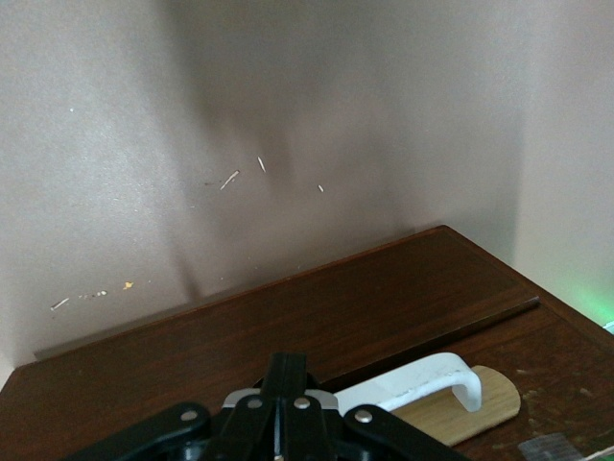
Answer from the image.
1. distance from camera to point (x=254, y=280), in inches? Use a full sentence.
Seen from the camera, point (x=254, y=280) lies at a depth of 11.4 in.
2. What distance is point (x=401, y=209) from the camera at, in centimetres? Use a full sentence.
The distance between the lens and point (x=401, y=209) is 30.0 cm.
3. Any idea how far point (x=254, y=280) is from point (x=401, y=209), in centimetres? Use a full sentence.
distance from point (x=254, y=280) to point (x=401, y=209) is roughly 13.0 cm
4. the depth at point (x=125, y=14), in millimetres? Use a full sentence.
The camera sees point (x=125, y=14) at a depth of 197 mm.
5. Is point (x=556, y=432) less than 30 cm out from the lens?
Yes.
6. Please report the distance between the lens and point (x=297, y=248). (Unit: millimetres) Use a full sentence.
From the viewpoint of this photo, point (x=297, y=248) is 288 mm away.
